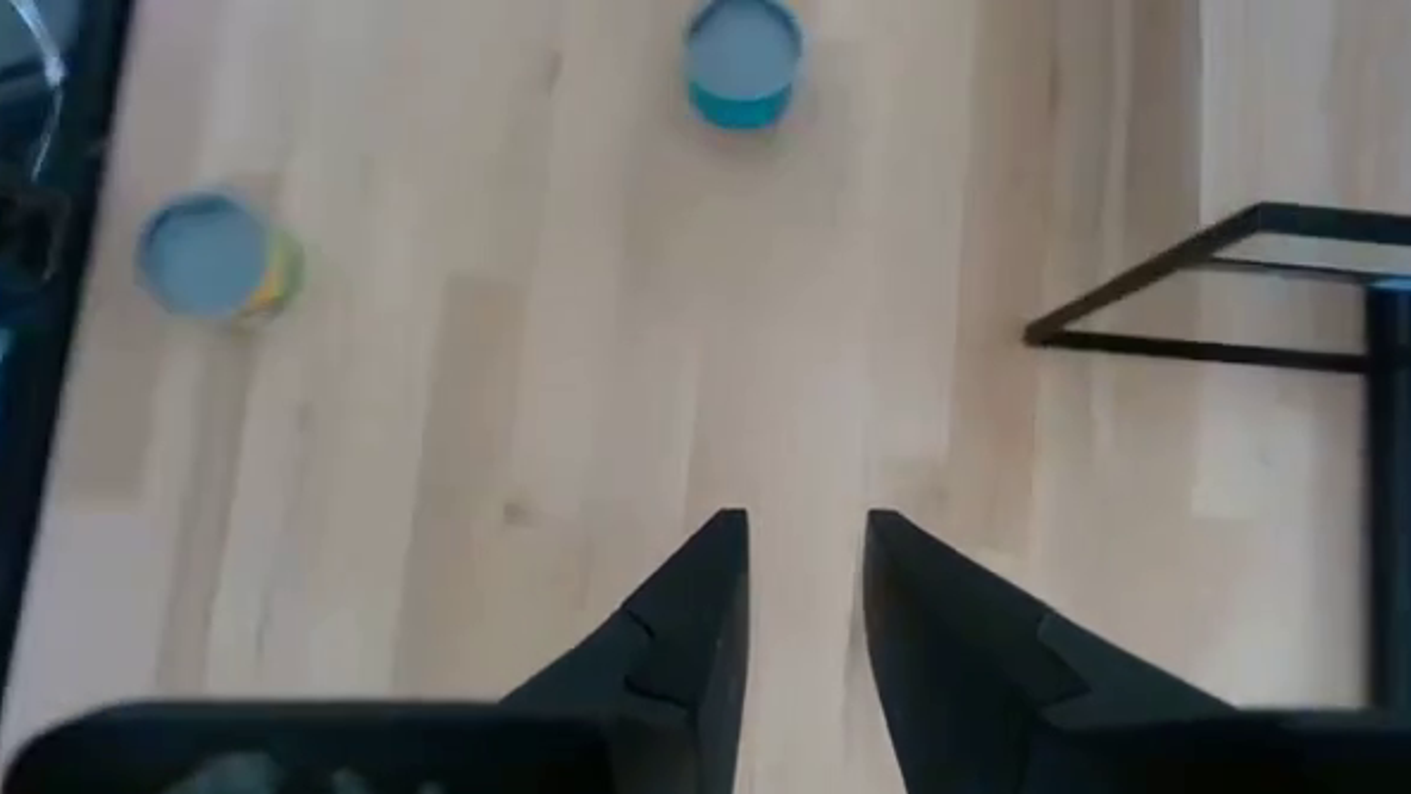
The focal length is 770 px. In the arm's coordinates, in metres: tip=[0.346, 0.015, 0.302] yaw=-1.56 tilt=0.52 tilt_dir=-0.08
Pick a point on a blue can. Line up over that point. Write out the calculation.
Blue can: at (744, 36)
Spot straight below the gripper: (715, 546)
Offset right in the image ~ 0.012 m
Offset up in the image ~ 0.267 m
Image right, in the arm's axes = (cos(yaw), sin(yaw)) = (cos(-1.56), sin(-1.56)) = (0.011, -1.000)
Image up, in the arm's axes = (-sin(yaw), cos(yaw)) = (1.000, 0.011)
Move = offset right * image right + offset up * image up = 0.012 * (0.011, -1.000) + 0.267 * (1.000, 0.011) = (0.267, -0.009) m
Target = tip + move = (0.346, 0.015) + (0.267, -0.009) = (0.613, 0.006) m
Distance to move = sqrt(0.267**2 + (-0.009)**2) = 0.267 m
Lined up already (within 0.02 m)? 0.267 >= 0.02, so no
